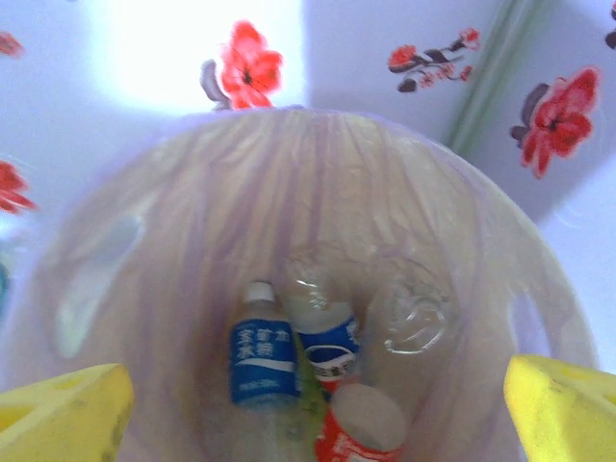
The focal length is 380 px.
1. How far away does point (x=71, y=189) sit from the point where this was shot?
I'd say 47.2 centimeters.
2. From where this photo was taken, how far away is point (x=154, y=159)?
It's about 21.8 centimeters away.
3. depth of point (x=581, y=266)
Estimated at 37.1 centimeters.
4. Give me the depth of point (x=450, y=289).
24.8 centimeters.
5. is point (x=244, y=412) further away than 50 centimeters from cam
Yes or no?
no
